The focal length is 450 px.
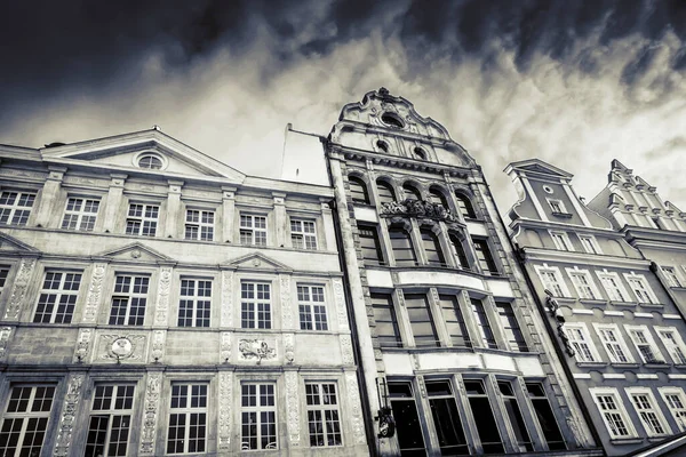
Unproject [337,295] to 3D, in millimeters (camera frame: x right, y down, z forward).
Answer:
(-213, 2764, 18500)

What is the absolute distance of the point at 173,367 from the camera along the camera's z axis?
14641mm

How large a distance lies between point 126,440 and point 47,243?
25.1ft

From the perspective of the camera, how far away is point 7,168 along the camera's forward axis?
689 inches

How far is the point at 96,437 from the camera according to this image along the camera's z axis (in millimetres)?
12969

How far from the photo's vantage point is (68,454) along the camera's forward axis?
40.7ft

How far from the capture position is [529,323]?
2102 centimetres

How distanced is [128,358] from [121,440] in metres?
2.46

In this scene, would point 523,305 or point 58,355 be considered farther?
point 523,305

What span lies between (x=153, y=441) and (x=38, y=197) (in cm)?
1059

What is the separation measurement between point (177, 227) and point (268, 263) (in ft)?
13.0

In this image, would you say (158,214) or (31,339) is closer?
(31,339)

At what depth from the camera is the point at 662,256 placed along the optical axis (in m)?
27.2

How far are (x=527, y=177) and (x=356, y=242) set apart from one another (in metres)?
13.7

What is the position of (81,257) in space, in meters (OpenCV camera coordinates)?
(-9.38, 1.05, 16.08)

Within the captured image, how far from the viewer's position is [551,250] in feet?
79.5

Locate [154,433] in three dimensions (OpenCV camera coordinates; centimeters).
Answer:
(-561, 612, 1335)

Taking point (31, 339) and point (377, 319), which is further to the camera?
point (377, 319)

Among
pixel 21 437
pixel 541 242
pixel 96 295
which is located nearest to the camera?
pixel 21 437

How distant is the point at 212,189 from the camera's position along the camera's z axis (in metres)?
20.0

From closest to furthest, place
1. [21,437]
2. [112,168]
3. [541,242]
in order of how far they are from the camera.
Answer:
[21,437], [112,168], [541,242]

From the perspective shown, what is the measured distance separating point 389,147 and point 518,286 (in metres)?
10.6

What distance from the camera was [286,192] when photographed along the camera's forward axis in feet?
69.0
